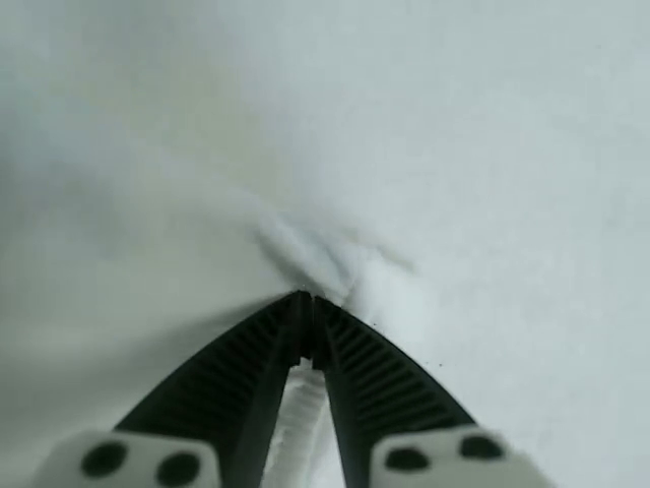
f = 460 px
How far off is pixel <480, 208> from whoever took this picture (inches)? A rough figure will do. 5
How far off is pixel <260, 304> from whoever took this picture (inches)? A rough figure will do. 5
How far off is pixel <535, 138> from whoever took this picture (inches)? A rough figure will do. 5
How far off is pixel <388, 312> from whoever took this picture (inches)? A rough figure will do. 5
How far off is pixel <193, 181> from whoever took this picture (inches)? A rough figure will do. 5
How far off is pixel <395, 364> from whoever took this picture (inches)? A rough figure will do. 4
